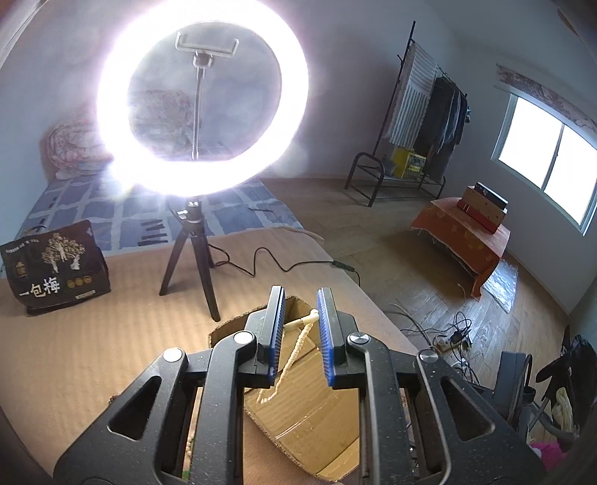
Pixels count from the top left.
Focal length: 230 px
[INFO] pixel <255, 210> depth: 0.71m
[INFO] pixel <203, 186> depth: 0.28m
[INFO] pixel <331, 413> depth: 0.26m
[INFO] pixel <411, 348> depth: 0.40m
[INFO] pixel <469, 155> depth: 2.22m
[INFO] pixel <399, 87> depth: 1.41m
